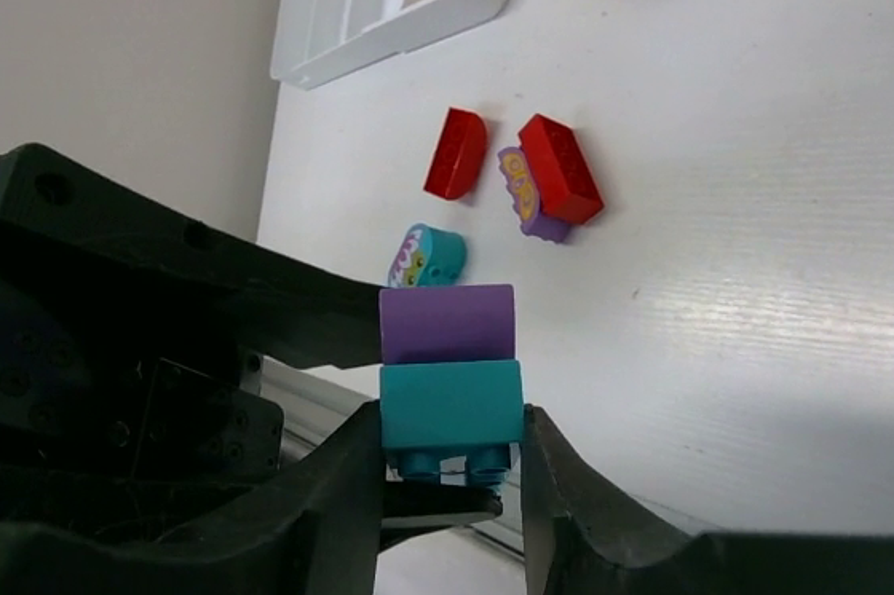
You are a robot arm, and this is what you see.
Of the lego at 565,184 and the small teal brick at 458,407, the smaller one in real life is the small teal brick.
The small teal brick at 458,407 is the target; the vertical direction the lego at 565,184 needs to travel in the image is down.
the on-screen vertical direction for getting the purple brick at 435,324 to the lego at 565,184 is up
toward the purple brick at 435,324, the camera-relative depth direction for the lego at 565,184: closer
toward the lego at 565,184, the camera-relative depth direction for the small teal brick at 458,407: farther
